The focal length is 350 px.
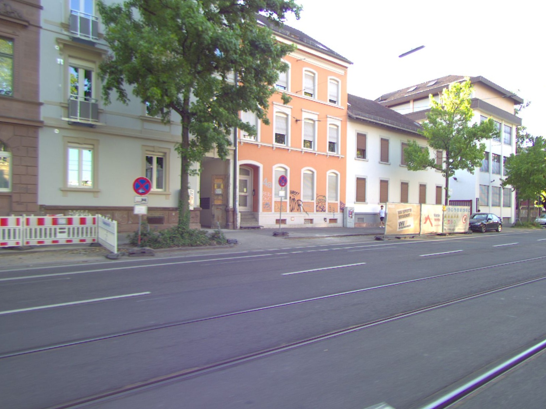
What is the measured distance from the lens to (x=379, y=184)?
92.4 ft

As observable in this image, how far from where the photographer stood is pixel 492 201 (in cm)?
4101

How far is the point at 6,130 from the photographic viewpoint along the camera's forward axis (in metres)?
14.3

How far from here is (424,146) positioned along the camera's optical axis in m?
26.1

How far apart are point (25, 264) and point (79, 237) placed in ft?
9.62

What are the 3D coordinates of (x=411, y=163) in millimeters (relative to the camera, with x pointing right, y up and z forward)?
(10104, 2841, 25393)

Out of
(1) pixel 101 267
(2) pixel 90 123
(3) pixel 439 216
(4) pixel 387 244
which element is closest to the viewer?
(1) pixel 101 267

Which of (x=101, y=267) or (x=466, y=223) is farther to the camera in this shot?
(x=466, y=223)

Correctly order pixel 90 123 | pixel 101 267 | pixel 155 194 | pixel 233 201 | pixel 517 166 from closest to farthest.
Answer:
pixel 101 267 → pixel 90 123 → pixel 155 194 → pixel 233 201 → pixel 517 166

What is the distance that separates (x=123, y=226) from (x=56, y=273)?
8902 millimetres

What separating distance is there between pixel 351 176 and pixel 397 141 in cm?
652

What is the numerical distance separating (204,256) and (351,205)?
16390 millimetres

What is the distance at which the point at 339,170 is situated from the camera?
2535cm

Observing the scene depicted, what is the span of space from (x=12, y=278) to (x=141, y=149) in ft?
34.6

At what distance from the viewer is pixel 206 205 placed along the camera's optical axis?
22413 mm

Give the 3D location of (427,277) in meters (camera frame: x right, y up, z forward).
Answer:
(3.41, -1.54, 7.63)

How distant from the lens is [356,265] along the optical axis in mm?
9200

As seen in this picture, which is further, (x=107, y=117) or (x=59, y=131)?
(x=107, y=117)

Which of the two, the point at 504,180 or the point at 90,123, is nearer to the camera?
the point at 90,123

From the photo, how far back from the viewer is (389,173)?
28.8 m

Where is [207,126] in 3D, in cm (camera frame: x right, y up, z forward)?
(-227, 259, 1232)

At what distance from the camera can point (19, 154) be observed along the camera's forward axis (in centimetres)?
1453

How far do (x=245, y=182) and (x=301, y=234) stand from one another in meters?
5.51
